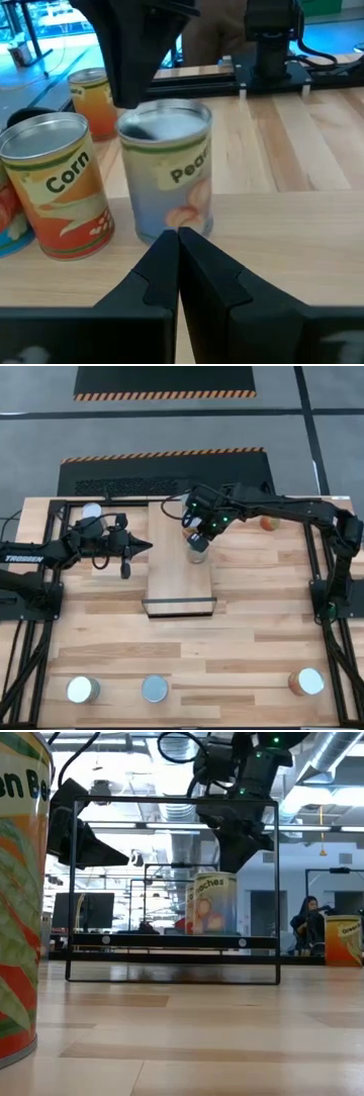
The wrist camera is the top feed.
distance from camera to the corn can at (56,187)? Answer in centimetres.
22.4
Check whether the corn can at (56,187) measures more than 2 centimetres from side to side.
Yes.
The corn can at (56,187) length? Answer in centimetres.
11.7
